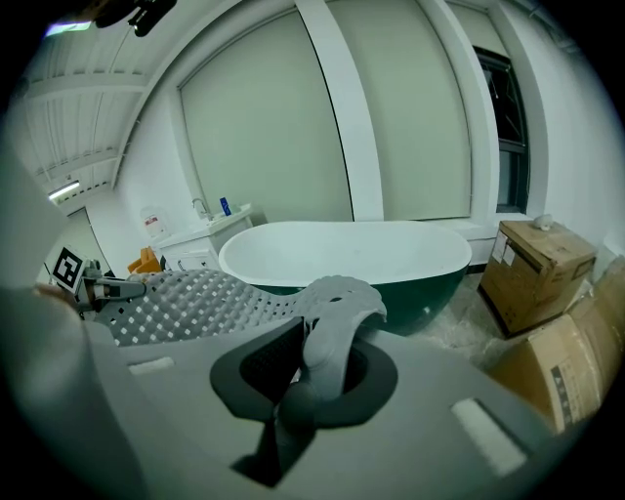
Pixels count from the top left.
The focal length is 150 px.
Operator: I'm trying to figure out if the bathtub near x=361, y=248 or the spot at pixel x=221, y=191 is closer to the camera. Which? Answer in a sentence.
Robot: It looks like the bathtub near x=361, y=248 is nearer.
Operator: If I drew a straight line from the spot at pixel x=223, y=227 to the bathtub near x=361, y=248, how long would it be? Give it in cm. Tell me briefly.
Robot: 94.5 cm or so.
Operator: Depth to the spot at pixel x=220, y=240, please. Give it in cm. Tell me briefly.
Robot: Looks like 89.0 cm.
Operator: what depth is the spot at pixel x=223, y=227 at
Give it in cm. Tell me briefly.
Robot: 88.7 cm.
Operator: Check: the spot at pixel x=273, y=154 nearer than 200 cm to camera? True or false?
Robot: True.
